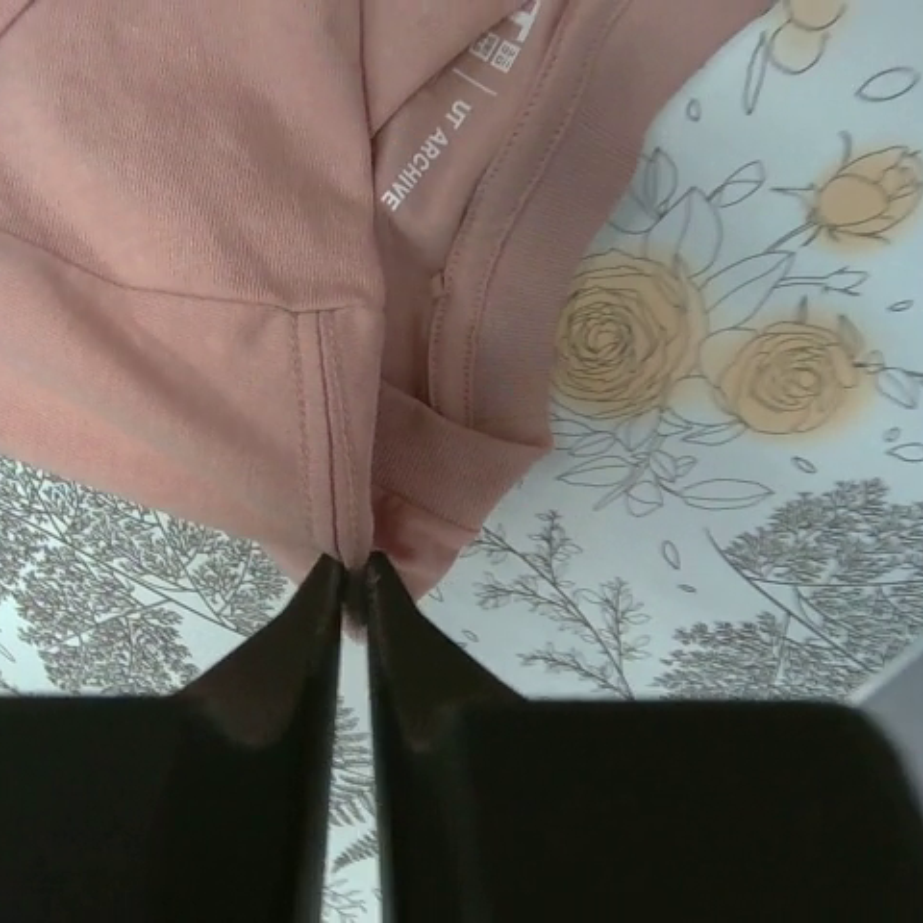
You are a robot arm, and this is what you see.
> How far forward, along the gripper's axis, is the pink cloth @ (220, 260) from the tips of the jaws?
~2.0 inches
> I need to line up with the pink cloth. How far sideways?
1.1 inches left
